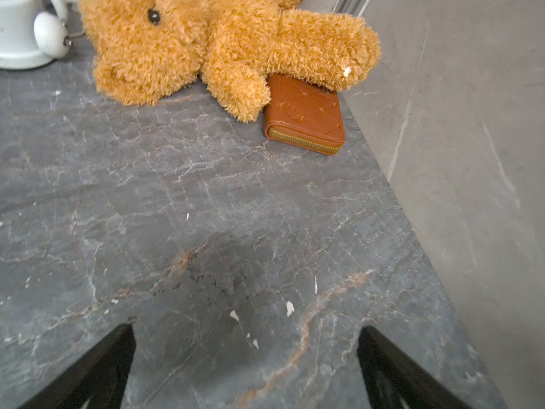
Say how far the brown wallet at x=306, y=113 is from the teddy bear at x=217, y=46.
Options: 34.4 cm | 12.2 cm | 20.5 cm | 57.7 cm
12.2 cm
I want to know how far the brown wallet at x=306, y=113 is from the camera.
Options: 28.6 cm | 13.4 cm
28.6 cm
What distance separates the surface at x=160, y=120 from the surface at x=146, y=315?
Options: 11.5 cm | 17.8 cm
17.8 cm
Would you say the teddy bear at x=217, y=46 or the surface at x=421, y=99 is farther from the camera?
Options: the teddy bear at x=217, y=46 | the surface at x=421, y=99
the surface at x=421, y=99
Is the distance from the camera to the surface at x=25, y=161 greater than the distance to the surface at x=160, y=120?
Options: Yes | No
No
